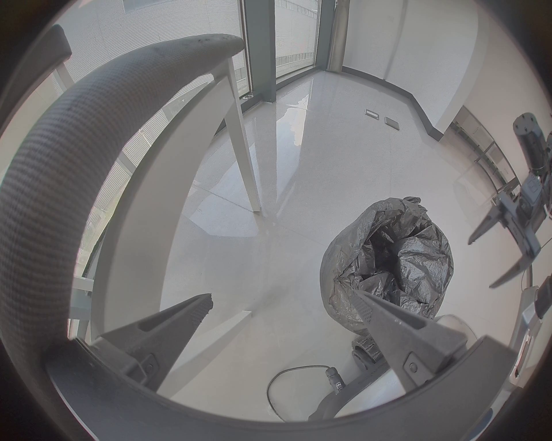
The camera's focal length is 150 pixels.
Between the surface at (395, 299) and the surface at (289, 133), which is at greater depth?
The surface at (289, 133).
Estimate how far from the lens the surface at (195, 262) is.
423 mm.
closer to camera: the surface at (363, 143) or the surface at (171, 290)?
The surface at (171, 290).
